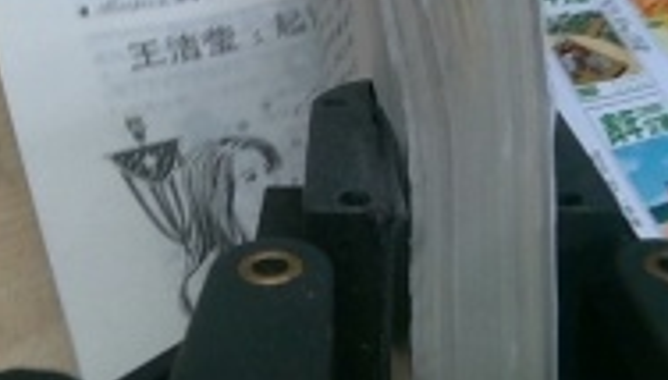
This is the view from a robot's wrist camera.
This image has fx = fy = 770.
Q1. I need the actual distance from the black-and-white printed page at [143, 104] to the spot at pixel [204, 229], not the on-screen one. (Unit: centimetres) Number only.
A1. 3.2

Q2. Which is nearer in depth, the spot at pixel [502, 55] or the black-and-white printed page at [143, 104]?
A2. spot at pixel [502, 55]

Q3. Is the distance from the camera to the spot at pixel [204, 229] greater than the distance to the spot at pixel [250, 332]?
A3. Yes.

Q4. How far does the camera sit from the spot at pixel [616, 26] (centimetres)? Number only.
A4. 17.9

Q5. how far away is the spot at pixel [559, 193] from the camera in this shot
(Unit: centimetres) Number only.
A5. 8.4

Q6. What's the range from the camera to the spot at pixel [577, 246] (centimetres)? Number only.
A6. 8.1

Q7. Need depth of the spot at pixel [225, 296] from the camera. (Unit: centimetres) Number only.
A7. 7.2

